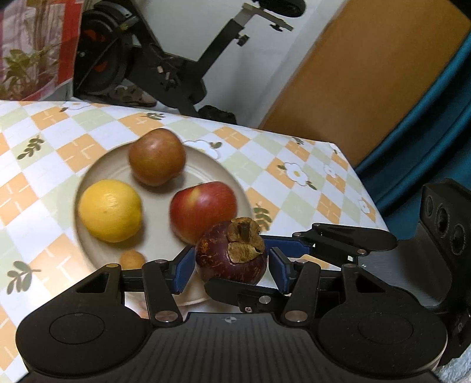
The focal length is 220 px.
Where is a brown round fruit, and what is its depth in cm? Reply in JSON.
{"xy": [157, 155], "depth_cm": 20.4}
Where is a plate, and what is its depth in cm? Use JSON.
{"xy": [205, 164], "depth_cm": 27.7}
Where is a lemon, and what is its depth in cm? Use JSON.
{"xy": [109, 211], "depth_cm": 15.4}
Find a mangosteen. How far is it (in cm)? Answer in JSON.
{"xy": [231, 253], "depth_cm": 14.3}
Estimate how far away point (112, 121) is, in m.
0.279
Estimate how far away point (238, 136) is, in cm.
38.1
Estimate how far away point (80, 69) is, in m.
0.738
